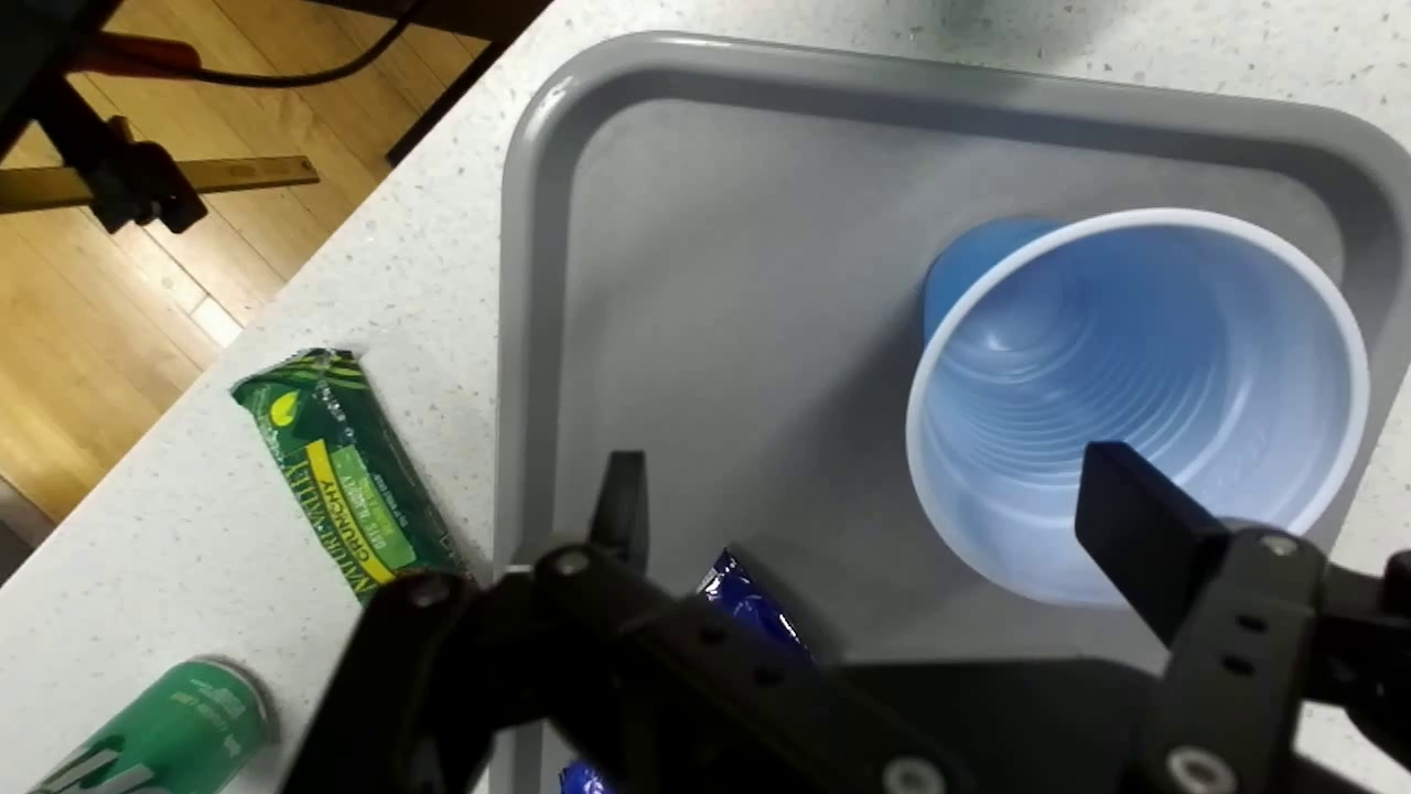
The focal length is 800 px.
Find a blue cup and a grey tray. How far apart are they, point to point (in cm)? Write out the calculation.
Blue cup: pixel (1025, 330), depth ≈ 28.6 cm
Grey tray: pixel (717, 277), depth ≈ 29.5 cm
Gap in the image plane ≈ 11.1 cm
Depth gap = 29.5 - 28.6 = 0.9 cm
Straight-line distance = √(gap in the image plane² + depth gap²) = √(11.1² + 0.9²) = 11.1 cm
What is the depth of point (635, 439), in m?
0.32
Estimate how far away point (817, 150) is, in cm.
27.7
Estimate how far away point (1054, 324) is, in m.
0.28
